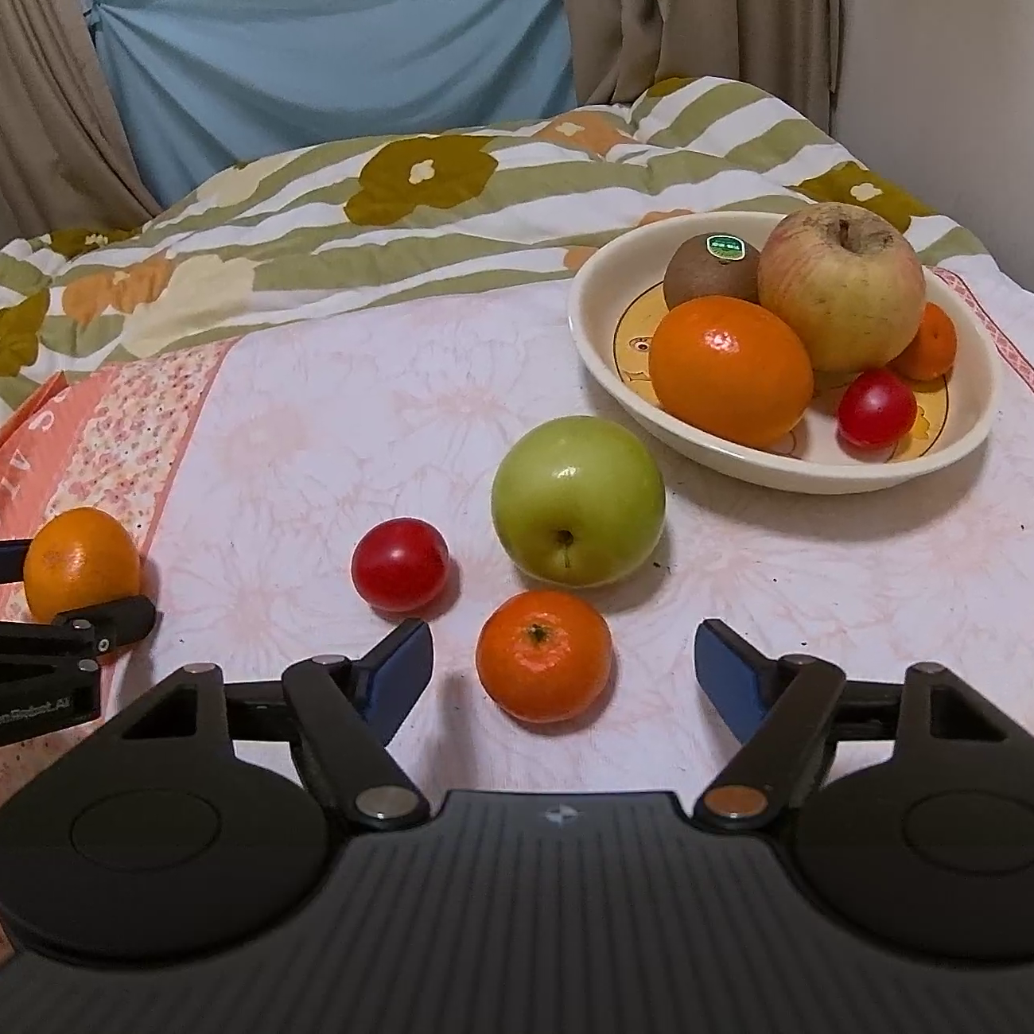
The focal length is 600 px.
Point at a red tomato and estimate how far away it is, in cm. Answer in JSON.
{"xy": [400, 563], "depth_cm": 18.5}
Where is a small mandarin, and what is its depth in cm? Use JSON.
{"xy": [543, 665], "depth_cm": 15.4}
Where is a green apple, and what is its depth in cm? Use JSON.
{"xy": [579, 511], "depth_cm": 17.0}
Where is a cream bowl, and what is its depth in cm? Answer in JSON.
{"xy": [965, 434], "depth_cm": 18.6}
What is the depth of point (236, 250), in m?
0.80
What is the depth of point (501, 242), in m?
0.71
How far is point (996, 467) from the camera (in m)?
0.21
